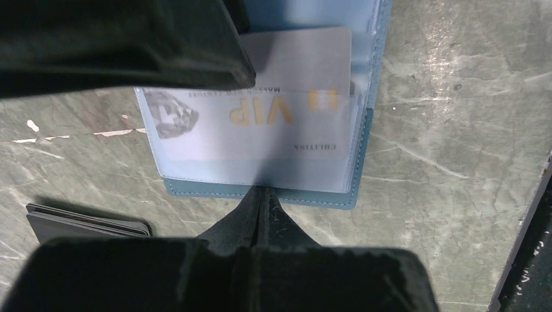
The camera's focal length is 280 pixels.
How far is the surface at [217, 108] from where the picture was taken? Answer in a sentence.
The surface at [217, 108] has a depth from the camera of 4.8 inches.
Along the viewing direction, how far away is the surface at [35, 145]? Answer in a sentence.
The picture puts the surface at [35, 145] at a depth of 6.5 inches.
please estimate depth for the card holder near [325, 174]
Answer in a sentence.
The card holder near [325, 174] is at a depth of 5.3 inches.
What's the as-the-crow-flies distance from the card holder near [325, 174] to the surface at [352, 246]? Answer in a sentence.
Going straight from the card holder near [325, 174] to the surface at [352, 246] covers 2.5 inches.
Can you tell me whether the silver-grey card near [305, 65] or the surface at [228, 42] is closer to the camera? Answer in a sentence.
Looking at the silver-grey card near [305, 65] and the surface at [228, 42], the camera sits closer to the surface at [228, 42].
